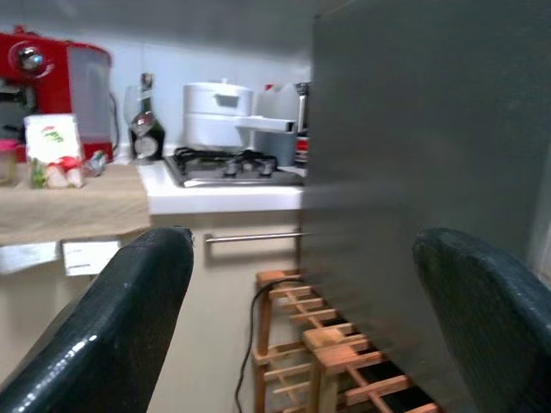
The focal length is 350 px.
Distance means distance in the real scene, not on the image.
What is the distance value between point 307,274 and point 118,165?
53.2cm

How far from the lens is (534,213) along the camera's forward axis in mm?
289

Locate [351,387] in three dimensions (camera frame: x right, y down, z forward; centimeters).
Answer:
(9.4, 23.5, 45.5)

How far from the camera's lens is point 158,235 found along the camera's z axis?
8.4cm

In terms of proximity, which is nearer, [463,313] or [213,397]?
[463,313]

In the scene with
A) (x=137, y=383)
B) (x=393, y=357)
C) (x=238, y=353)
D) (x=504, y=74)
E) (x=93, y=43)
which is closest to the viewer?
(x=137, y=383)

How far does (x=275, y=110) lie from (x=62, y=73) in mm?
538

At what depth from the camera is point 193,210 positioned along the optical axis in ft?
2.000

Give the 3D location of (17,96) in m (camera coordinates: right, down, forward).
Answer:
(-0.609, -0.257, 0.806)

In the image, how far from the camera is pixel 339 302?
0.566 metres

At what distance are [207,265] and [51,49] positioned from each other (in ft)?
1.915

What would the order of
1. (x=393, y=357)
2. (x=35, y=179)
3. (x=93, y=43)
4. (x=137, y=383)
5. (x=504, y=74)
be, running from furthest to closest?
1. (x=93, y=43)
2. (x=35, y=179)
3. (x=393, y=357)
4. (x=504, y=74)
5. (x=137, y=383)

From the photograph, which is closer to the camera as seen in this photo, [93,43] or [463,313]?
[463,313]

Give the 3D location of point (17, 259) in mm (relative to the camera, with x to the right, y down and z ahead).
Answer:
(-384, 76, 509)

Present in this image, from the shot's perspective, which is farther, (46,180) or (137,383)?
(46,180)

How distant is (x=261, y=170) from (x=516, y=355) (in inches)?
27.03

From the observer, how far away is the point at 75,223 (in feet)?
1.737

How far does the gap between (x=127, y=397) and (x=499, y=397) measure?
70 mm

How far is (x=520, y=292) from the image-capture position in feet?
0.207

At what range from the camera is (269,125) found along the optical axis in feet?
2.795

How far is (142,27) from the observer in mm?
990

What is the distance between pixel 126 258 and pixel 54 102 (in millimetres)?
894

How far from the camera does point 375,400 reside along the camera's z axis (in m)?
0.401
